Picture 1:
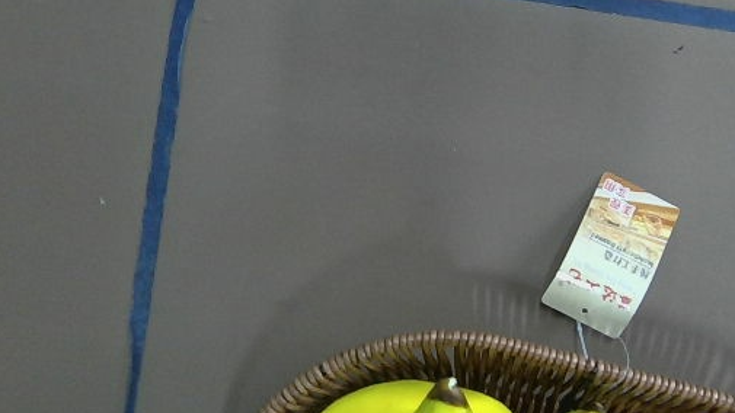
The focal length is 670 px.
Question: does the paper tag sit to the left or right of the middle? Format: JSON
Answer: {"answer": "right"}

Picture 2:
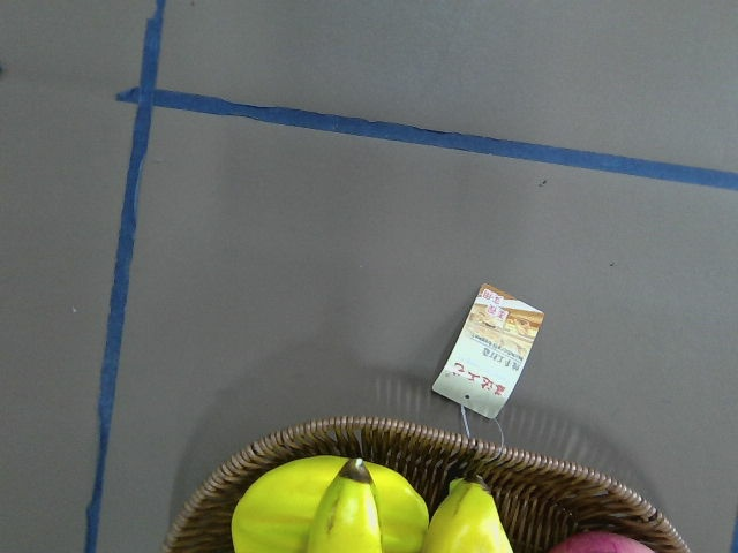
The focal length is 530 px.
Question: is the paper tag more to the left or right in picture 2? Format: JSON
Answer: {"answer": "right"}

